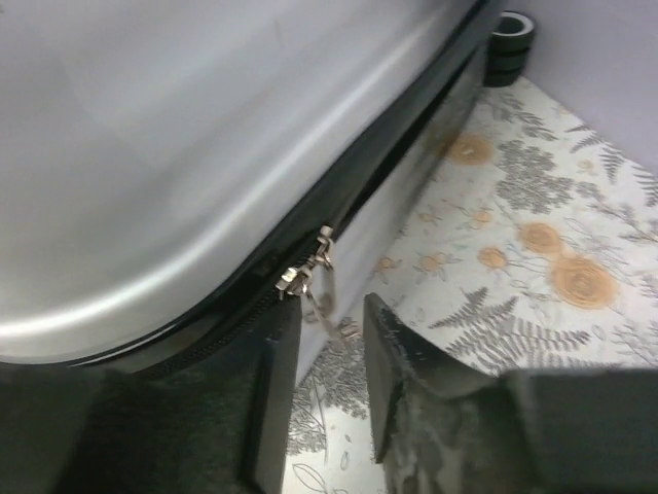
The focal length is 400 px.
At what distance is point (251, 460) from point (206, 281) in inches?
2.20

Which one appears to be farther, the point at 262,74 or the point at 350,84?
the point at 350,84

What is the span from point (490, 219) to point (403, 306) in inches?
3.92

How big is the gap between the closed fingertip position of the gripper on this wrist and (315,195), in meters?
0.04

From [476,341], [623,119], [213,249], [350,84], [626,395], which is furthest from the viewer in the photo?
[623,119]

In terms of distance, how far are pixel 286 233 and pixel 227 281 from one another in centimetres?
2.4

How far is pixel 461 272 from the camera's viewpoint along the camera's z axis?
27.7cm

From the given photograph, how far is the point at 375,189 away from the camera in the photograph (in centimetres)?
18.0

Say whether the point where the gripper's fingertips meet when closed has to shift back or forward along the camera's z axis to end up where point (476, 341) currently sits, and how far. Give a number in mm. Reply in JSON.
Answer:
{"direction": "forward", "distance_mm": 97}

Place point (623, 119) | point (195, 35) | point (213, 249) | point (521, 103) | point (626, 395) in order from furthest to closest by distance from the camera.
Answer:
point (521, 103) > point (623, 119) > point (213, 249) > point (195, 35) > point (626, 395)

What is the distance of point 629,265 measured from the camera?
0.868ft

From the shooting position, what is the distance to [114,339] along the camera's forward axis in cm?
10.0

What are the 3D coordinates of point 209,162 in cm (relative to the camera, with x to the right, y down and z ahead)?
(-3.0, -2.2, 9.9)

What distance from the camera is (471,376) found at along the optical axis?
7.4 cm

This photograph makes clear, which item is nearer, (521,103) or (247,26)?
(247,26)

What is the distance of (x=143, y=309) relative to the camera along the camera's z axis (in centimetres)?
9.9

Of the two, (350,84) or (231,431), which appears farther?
(350,84)

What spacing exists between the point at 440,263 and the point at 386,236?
0.05 meters

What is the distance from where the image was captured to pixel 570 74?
35.3 cm

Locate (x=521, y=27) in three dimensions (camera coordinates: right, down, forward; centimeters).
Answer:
(17.7, -21.0, 37.2)

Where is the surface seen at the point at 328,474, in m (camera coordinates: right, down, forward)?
(-0.002, 0.118, 0.212)

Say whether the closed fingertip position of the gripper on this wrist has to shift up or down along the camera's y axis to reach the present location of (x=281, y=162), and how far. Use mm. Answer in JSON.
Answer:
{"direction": "up", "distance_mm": 45}

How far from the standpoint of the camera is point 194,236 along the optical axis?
0.10 meters

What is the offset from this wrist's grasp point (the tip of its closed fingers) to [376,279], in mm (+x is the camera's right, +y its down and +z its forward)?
(31, 1, 131)

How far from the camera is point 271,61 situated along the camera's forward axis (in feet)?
0.34

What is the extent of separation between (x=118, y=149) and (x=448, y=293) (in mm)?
228

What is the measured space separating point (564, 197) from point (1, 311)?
1.104 feet
